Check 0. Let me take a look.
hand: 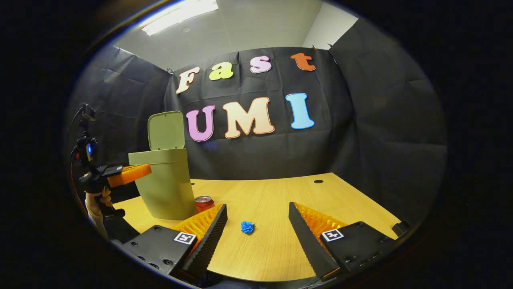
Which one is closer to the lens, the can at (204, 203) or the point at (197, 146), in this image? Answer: The can at (204, 203).
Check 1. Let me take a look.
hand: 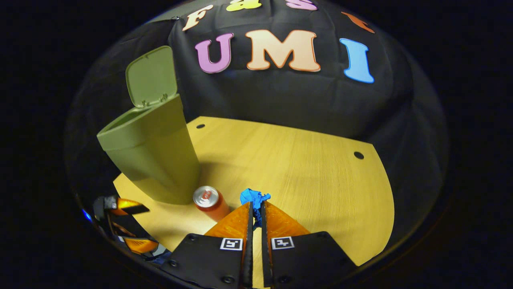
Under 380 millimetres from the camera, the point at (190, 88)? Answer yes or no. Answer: No.
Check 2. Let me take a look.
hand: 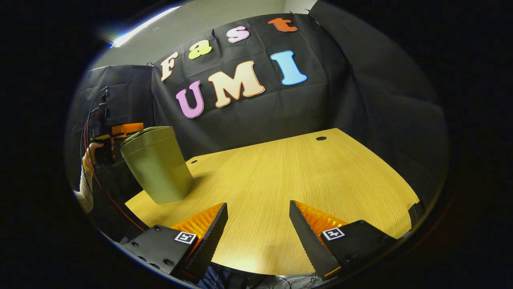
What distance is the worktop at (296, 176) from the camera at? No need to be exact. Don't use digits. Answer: Three hundred fifty-nine millimetres.
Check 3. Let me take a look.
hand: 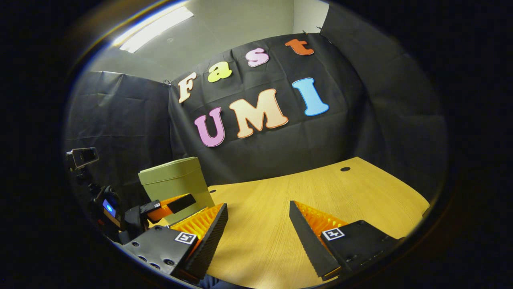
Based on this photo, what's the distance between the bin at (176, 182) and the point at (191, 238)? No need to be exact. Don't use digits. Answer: Three hundred one millimetres.
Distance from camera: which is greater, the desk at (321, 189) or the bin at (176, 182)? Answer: The desk.
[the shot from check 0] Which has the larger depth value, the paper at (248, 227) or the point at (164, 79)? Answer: The point at (164, 79).
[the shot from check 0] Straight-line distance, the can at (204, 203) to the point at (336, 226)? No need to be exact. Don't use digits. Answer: Three hundred four millimetres.
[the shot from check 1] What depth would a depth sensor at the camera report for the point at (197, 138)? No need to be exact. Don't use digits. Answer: Six hundred fifty-one millimetres.
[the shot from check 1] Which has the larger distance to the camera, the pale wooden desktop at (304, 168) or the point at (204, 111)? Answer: The point at (204, 111).
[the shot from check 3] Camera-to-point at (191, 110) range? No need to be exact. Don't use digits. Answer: One thousand fifty millimetres.
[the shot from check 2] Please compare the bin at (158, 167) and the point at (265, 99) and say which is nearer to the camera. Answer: The bin at (158, 167).
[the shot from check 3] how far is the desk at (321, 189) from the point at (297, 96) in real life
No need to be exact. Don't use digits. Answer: Six hundred thirty-three millimetres.
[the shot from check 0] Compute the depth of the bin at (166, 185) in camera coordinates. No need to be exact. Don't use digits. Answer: Three hundred thirty-six millimetres.
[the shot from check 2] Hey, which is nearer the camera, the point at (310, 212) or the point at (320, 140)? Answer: The point at (310, 212).
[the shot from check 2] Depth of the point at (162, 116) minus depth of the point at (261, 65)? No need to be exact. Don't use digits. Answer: Two hundred ninety-six millimetres.
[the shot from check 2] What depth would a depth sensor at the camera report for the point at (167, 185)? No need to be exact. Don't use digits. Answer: Three hundred seventy-two millimetres.
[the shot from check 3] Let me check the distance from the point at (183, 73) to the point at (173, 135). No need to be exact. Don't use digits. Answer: Eight hundred eighty millimetres.
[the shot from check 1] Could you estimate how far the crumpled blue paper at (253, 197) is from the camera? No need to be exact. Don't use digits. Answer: One hundred forty-six millimetres.
